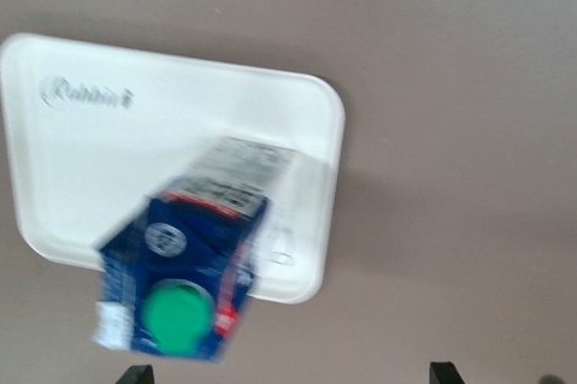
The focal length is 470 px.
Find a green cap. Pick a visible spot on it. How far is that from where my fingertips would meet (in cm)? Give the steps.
Where the fingertips would meet: at (292, 371), depth ≈ 16.4 cm
Green cap: at (177, 313), depth ≈ 23.4 cm
Ahead = object depth - fingertip depth = 23.4 - 16.4 = 7.0 cm
Right of the fingertips ≈ -6.3 cm
Down from the fingertips ≈ -0.3 cm
Distance = √(ahead² + right² + down²) = √(7.0² + (-6.3)² + (-0.3)²) = 9.4 cm
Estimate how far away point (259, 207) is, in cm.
29.2
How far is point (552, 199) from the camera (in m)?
0.398
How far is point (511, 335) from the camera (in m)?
0.452
